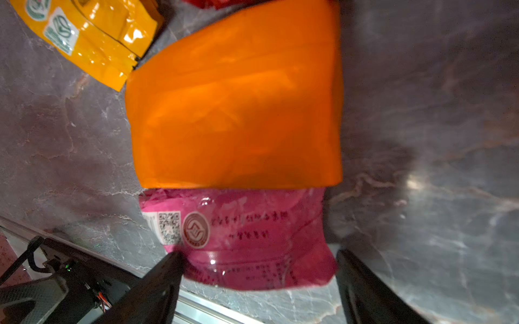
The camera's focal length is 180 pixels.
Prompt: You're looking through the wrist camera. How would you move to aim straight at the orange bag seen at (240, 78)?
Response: Move 0.6 centimetres left and 8.3 centimetres up.

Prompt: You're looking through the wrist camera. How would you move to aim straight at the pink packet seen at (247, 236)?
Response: Move 0.4 centimetres left and 2.8 centimetres up.

